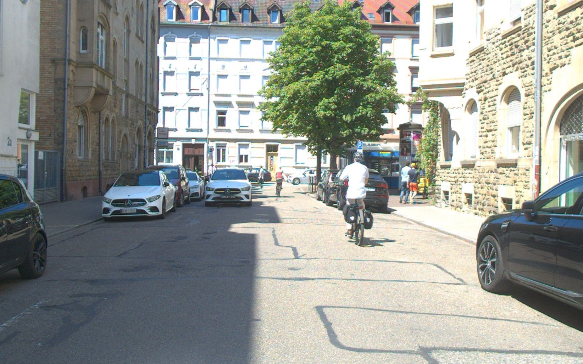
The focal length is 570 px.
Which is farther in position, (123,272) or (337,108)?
(337,108)

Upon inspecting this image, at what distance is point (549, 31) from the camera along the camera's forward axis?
48.7ft

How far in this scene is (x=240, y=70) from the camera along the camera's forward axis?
60.1m

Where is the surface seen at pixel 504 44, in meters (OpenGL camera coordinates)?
(6.52, 4.00, -17.52)

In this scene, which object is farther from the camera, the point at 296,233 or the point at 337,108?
the point at 337,108

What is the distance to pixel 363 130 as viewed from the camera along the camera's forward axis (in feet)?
103

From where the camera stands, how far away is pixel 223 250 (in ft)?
34.5

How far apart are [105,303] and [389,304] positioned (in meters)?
3.21

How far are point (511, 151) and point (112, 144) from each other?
67.3 feet

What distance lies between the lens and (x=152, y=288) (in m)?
7.24

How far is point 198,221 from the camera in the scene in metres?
16.2

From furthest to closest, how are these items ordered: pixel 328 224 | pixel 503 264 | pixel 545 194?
pixel 328 224, pixel 503 264, pixel 545 194

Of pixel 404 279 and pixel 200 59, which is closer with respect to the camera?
pixel 404 279

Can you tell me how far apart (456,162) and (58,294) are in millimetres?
17373

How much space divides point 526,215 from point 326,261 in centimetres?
345

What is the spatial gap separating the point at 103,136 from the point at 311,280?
2223 centimetres

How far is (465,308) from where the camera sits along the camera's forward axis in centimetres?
642

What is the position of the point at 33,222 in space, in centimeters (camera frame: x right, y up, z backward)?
(-355, -52, -784)

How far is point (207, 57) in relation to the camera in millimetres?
59806

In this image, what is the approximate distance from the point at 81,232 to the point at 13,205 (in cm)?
653

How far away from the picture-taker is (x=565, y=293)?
19.8ft

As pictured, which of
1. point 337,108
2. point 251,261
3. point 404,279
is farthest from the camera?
point 337,108

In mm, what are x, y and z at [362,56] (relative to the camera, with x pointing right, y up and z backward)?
(3961, 6703, -31992)
